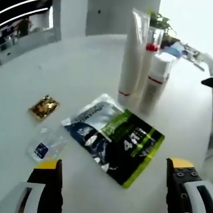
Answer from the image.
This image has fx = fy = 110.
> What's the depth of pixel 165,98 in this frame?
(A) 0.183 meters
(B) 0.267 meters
B
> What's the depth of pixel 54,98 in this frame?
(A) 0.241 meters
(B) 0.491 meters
A
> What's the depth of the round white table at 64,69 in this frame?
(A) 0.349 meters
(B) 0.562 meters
A
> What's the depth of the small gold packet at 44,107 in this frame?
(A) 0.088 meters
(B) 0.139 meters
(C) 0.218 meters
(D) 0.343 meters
C
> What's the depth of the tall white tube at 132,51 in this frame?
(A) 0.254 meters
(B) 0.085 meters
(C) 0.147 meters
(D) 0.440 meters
C
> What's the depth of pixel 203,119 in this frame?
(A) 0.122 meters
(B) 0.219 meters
B
